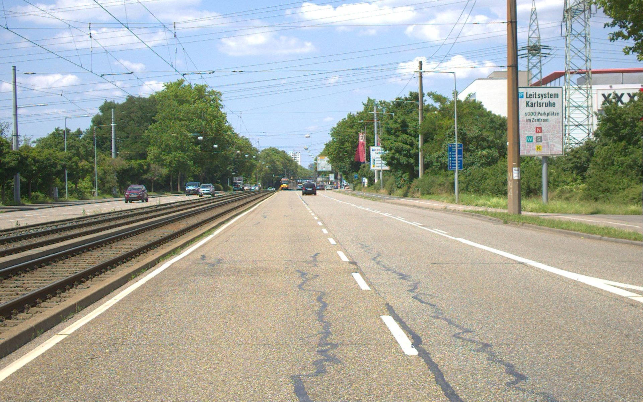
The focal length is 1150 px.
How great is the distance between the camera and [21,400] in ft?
26.1

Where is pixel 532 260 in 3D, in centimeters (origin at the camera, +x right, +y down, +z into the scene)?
(402, 119, 2165)

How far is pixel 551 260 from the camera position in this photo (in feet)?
70.9

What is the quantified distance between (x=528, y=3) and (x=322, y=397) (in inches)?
1475

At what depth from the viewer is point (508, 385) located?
8.70 m

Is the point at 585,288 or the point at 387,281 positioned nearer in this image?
the point at 585,288

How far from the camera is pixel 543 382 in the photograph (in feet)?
29.0

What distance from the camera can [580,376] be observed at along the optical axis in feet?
29.7

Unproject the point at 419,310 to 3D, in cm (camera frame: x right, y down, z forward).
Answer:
(119, 134, 1361)

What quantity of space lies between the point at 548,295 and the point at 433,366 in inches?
235

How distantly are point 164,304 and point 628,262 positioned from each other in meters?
10.6

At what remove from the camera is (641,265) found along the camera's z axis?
2053 cm

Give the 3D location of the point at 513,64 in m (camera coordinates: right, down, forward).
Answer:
(7.32, -4.98, 43.32)

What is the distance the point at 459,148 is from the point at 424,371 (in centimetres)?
7133

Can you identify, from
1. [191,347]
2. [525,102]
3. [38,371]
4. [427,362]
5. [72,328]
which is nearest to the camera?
[38,371]

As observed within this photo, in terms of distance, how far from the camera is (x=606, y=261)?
852 inches

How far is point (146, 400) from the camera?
800cm

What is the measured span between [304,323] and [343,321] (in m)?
0.47

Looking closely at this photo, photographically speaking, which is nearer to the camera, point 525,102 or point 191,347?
point 191,347

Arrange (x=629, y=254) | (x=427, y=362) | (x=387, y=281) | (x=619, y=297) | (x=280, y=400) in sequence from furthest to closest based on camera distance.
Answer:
(x=629, y=254), (x=387, y=281), (x=619, y=297), (x=427, y=362), (x=280, y=400)

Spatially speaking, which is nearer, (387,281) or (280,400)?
(280,400)

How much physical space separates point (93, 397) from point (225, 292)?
24.8ft

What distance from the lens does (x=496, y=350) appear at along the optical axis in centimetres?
1044
